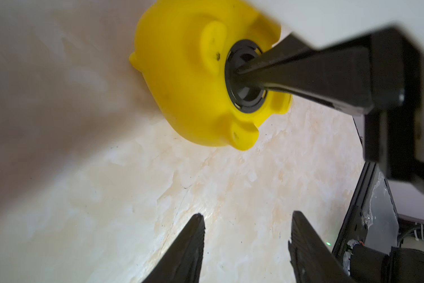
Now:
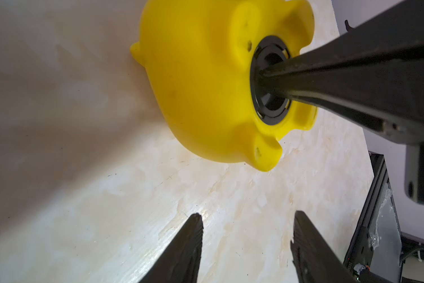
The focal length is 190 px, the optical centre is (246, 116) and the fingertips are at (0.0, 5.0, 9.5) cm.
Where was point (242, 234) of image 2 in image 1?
[235, 205]
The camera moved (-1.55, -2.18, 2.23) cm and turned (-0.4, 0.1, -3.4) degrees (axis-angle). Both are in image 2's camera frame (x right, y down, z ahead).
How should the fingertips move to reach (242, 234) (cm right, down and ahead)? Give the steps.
In image 1: (235, 205)
Lens distortion: small
With the camera's turn undone = (235, 205) rotated by (0.4, -0.1, 3.4) degrees = (229, 203)
Parallax in y = 203 - 234 = -31 px
Pixels from centre = 203 - 116 = 87 px
Depth = (focal length × move down - pixels from centre × move ahead) / parallax = (190 × (-2.18) - 87 × 2.23) / (-31) = (-414.2 - 194.01) / (-31) = -608.21 / (-31) = 19.6 cm
Right of the camera ≈ -0.4 cm
Down from the camera ≈ 11.4 cm
From the fingertips = (right, down, depth) - fingertips = (-0.4, 11.4, 19.6) - (0.0, 5.0, 9.5) = (-0.4, 6.4, 10.1) cm
Would the fingertips close on that exact spot? no
